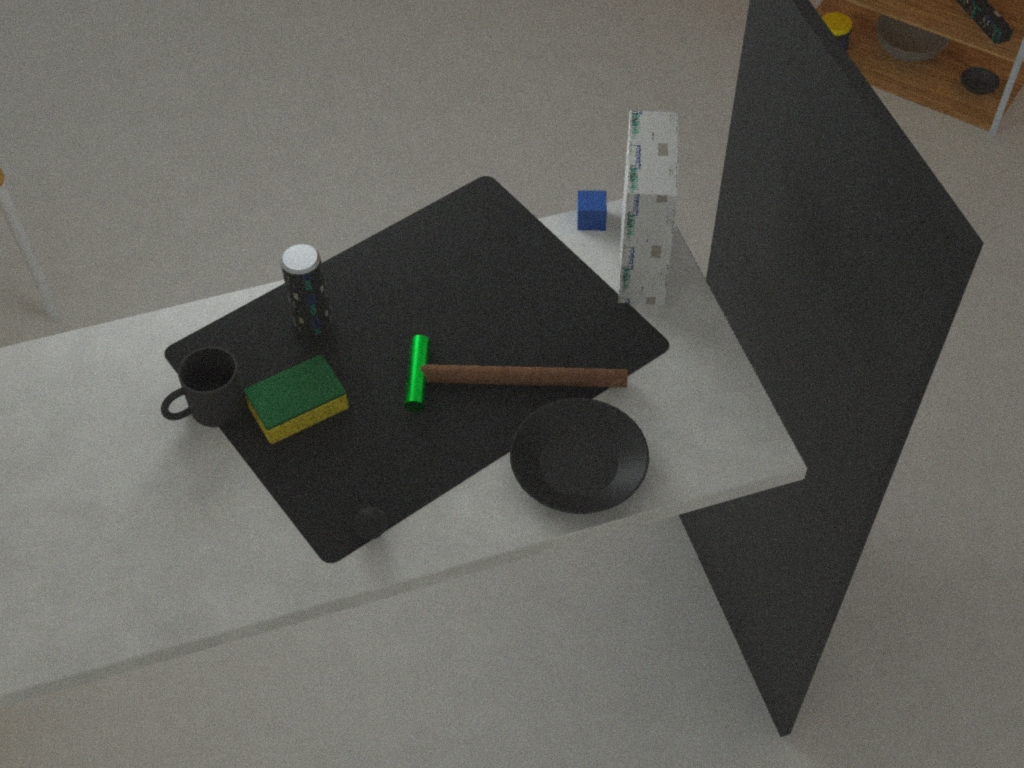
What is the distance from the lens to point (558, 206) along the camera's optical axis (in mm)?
3302

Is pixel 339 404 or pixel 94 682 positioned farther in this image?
pixel 94 682

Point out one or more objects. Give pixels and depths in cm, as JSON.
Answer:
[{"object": "block", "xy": [591, 211], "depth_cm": 192.8}, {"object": "box", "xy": [648, 206], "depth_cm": 172.0}]

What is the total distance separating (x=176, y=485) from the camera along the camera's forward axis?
1.70 m

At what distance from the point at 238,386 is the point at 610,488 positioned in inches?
19.55

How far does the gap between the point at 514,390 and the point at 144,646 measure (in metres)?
0.57

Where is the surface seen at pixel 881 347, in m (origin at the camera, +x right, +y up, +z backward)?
(0.460, 0.045, -1.669)

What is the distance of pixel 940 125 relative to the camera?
3.46m

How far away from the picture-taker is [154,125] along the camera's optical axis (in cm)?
349.5

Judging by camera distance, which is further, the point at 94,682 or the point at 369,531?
the point at 94,682

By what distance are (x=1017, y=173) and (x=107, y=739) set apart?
8.177 ft

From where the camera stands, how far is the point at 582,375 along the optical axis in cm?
177.0

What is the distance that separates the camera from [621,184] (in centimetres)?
334.5

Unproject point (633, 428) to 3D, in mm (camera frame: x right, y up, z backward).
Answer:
(156, -57, -1722)

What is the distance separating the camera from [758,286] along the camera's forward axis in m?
2.02

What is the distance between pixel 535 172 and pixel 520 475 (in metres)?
1.81

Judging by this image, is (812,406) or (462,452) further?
(812,406)

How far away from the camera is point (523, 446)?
171.4 cm
